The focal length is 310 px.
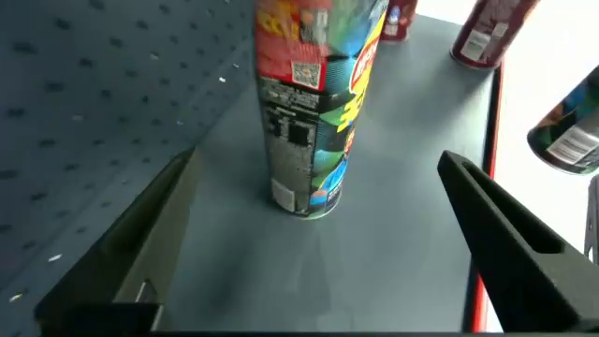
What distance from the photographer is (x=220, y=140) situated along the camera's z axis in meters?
0.338

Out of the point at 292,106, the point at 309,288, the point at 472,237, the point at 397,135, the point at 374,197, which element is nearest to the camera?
the point at 472,237

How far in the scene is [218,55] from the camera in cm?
31.9

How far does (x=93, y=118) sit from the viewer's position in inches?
8.48

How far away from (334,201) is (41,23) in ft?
0.759

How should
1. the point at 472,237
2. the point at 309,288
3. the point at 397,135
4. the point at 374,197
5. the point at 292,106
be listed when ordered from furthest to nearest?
the point at 397,135 → the point at 374,197 → the point at 309,288 → the point at 292,106 → the point at 472,237

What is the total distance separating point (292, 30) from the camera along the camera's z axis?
0.138m

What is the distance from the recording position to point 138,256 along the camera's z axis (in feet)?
0.245

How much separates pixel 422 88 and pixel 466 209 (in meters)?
0.319

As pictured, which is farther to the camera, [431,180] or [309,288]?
[431,180]

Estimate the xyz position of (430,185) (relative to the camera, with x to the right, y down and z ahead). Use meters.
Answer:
(0.128, 0.012, 0.299)

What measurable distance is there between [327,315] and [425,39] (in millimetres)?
412

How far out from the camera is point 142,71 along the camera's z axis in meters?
0.236

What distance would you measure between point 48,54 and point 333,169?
18.9 cm

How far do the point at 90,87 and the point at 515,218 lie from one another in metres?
0.245

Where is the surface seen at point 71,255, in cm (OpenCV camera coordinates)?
(-18.0, 6.4, 24.0)

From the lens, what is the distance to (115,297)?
0.065 meters

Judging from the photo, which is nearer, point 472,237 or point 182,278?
point 472,237

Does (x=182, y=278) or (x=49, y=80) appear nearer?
(x=49, y=80)

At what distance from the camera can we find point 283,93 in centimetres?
17.0

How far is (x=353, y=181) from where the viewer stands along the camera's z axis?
0.305 meters

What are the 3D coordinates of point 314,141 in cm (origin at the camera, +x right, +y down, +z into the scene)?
(1.0, -2.1, 19.6)

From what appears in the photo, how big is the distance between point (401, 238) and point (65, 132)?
26.8 cm
